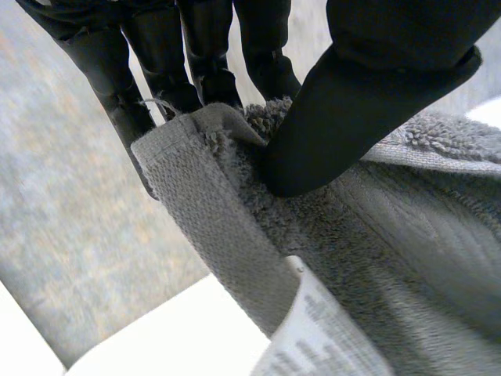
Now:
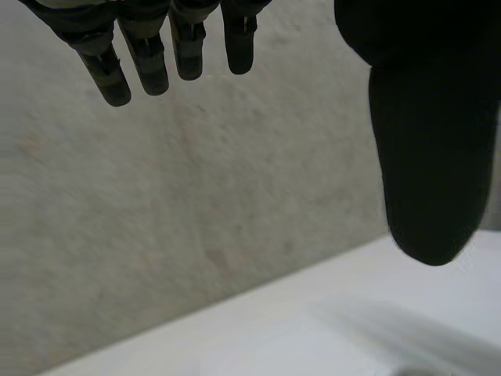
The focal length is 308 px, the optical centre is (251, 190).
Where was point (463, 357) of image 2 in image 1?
out of view
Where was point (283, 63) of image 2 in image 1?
out of view
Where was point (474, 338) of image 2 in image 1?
out of view
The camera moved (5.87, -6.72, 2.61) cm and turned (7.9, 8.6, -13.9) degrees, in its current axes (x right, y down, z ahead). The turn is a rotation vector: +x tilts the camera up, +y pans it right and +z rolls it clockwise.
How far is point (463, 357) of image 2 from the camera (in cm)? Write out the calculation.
Match in image 1: out of view, so can't triangulate
Estimated depth ≈ 37.2 cm
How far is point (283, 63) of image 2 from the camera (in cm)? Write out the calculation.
Match in image 1: out of view, so can't triangulate
Estimated depth ≈ 74.8 cm
